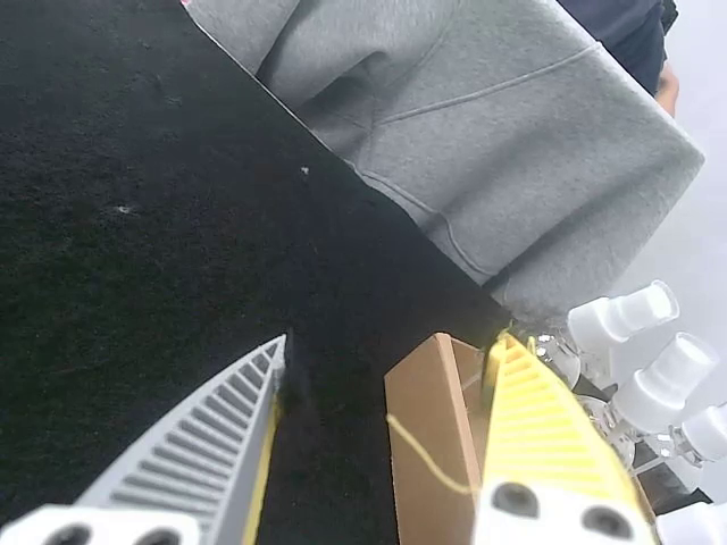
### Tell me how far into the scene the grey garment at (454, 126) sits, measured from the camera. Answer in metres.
The camera is 0.617 metres from the grey garment at (454, 126).

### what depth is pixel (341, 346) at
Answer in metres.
Depth: 0.316 metres.

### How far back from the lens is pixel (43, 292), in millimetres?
I'd say 224 millimetres.

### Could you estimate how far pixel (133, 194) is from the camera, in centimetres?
That's 29.3 centimetres.

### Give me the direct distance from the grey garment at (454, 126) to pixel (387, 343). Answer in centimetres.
Somewhere around 36.4 centimetres.

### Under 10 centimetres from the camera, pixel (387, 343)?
No.

